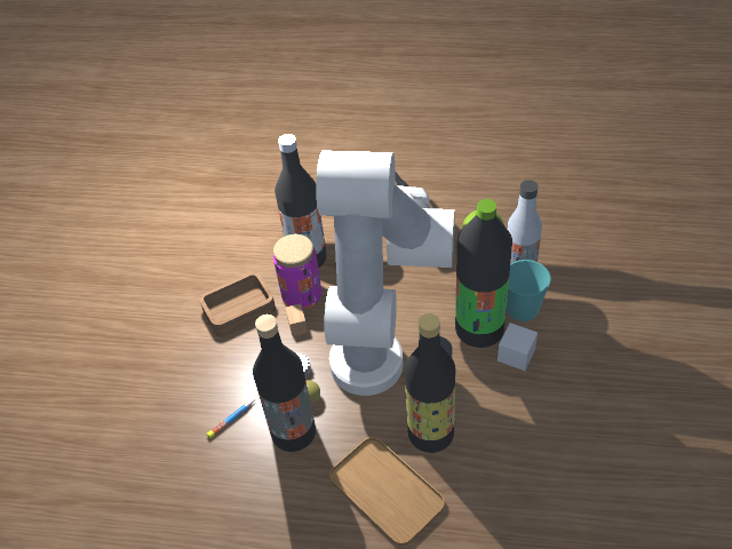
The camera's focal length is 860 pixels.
1. Tell me the distance from the viewpoint to the pen near 229,419.
About 1.46 metres
2. Which would the camera see as farther away: the surface at 392,176 or the bottle near 299,199?
The bottle near 299,199
3. Tell me the distance between the camera and the block near 517,347.
About 1.46 metres
4. Checking: how far is the surface at 522,268 from my camera right now?
About 1.55 metres
5. Please give distance of the bottle near 299,199 from the block near 517,347.
About 0.46 metres
